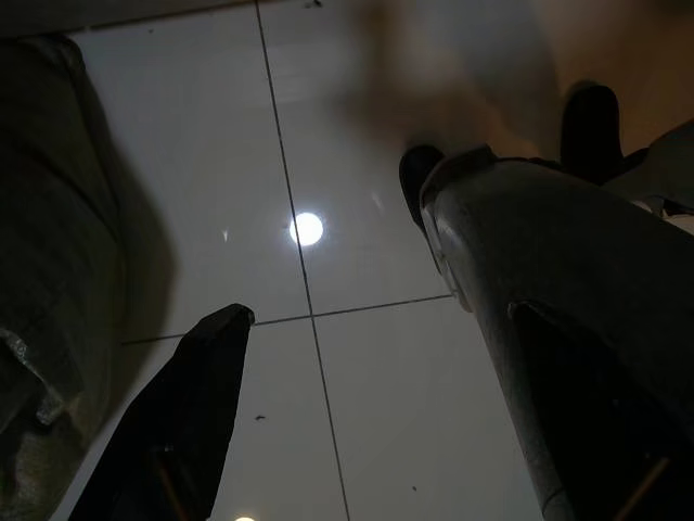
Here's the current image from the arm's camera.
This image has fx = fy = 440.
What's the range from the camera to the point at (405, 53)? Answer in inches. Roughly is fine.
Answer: Approximately 21in.
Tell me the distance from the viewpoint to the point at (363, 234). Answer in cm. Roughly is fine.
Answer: Maybe 60cm.
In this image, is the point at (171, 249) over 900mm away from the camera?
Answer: no
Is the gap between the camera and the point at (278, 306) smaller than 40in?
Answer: yes
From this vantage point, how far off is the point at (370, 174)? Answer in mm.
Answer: 585mm.
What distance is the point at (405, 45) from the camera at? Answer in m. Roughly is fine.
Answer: It's 0.54m away.
